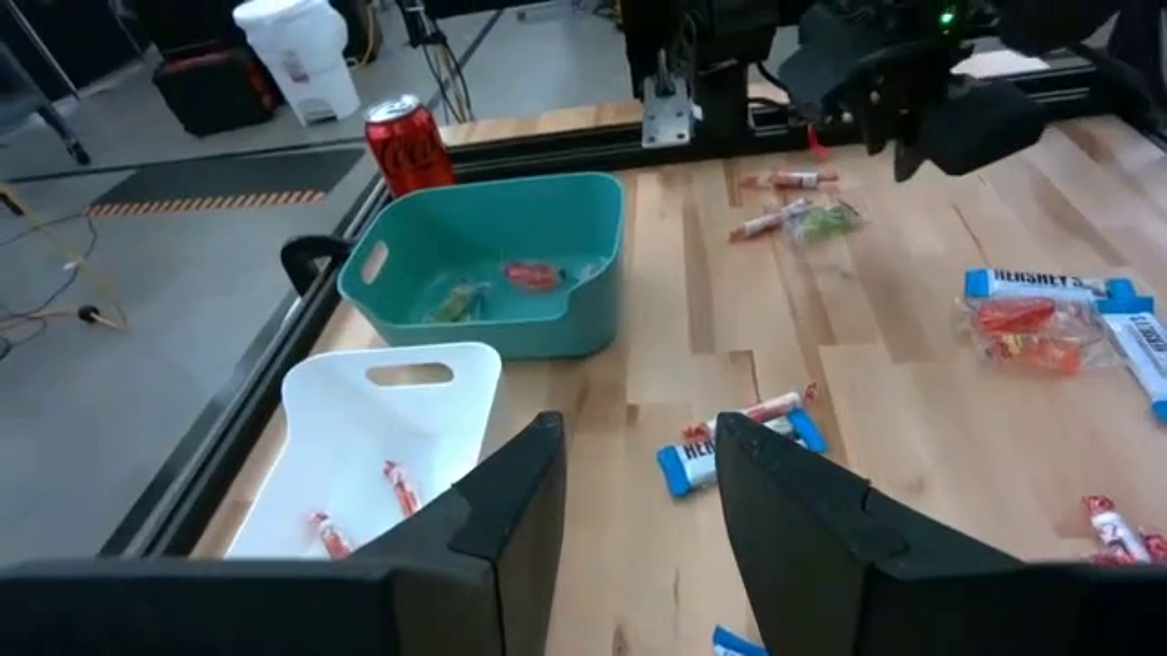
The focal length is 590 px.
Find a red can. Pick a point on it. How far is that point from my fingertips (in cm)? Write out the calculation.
Where the fingertips would meet: at (643, 436), depth: about 11.0 cm
Red can: at (411, 143), depth: about 54.1 cm
Forward = object depth - fingertip depth = 54.1 - 11.0 = 43.1 cm
Right of the fingertips: about -17.3 cm
Down from the fingertips: about -19.4 cm
Total distance = sqrt(forward^2 + right^2 + down^2) = sqrt(43.1^2 + (-17.3)^2 + (-19.4)^2) = 50.3 cm
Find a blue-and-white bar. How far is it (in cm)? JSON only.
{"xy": [1043, 281], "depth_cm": 39.9}
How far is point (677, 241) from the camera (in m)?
0.522
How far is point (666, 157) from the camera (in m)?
0.621
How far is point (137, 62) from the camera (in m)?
4.390
